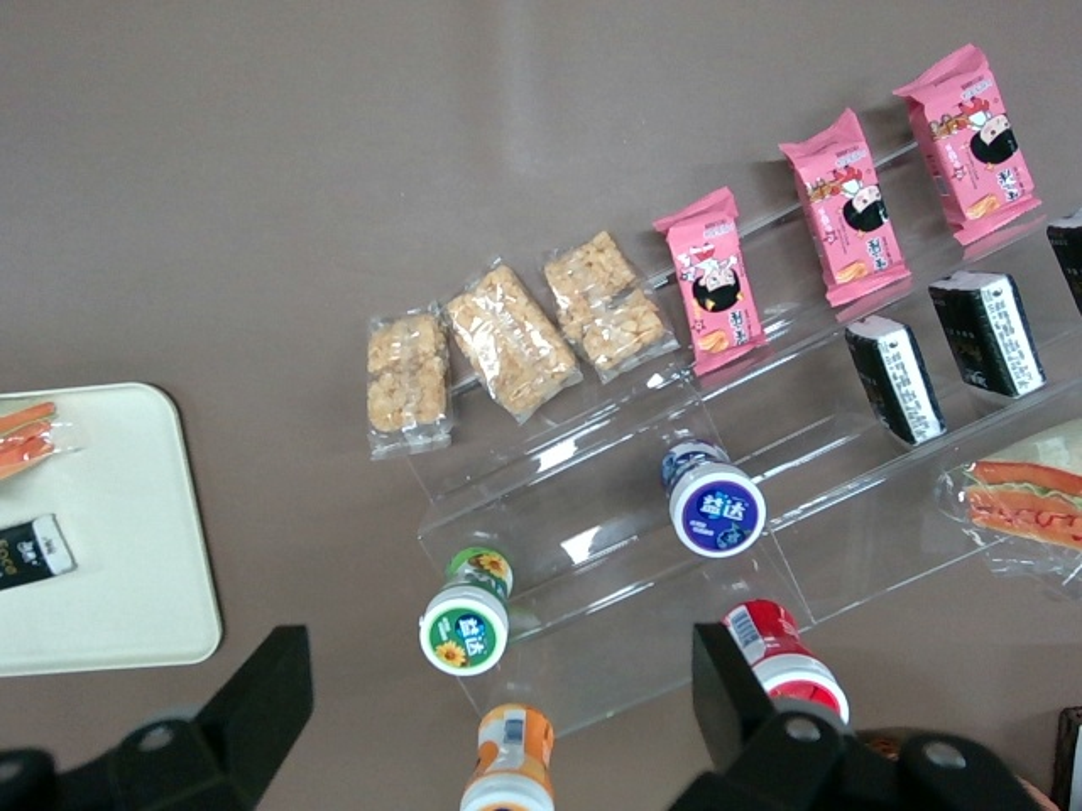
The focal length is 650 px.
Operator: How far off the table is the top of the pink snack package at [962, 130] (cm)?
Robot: 6.8 cm
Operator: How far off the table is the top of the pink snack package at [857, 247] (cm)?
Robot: 6.9 cm
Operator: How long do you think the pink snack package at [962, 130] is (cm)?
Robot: 11.8 cm
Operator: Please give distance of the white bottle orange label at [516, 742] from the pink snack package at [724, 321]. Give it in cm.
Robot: 31.3 cm
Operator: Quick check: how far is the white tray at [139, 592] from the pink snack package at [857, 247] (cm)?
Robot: 67.4 cm
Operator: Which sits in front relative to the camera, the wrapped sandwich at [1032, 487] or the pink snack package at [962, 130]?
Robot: the wrapped sandwich
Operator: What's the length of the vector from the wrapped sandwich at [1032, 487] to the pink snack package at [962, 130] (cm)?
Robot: 24.2 cm
